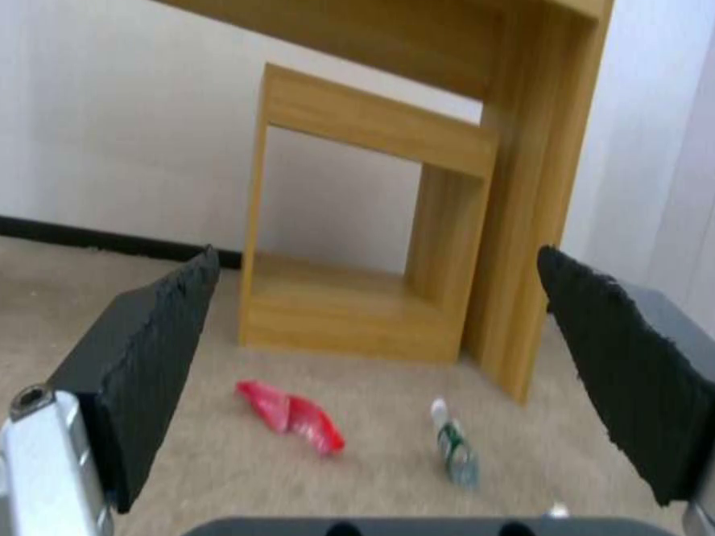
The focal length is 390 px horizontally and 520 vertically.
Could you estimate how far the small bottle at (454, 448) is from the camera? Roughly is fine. Close to 26 in.
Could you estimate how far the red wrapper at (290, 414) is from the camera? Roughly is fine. Close to 27 in.
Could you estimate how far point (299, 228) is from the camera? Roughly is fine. Close to 54 in.
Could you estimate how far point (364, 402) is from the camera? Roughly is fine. Close to 33 in.
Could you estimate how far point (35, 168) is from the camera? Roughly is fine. Close to 45 in.
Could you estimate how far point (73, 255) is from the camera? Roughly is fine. Close to 44 in.
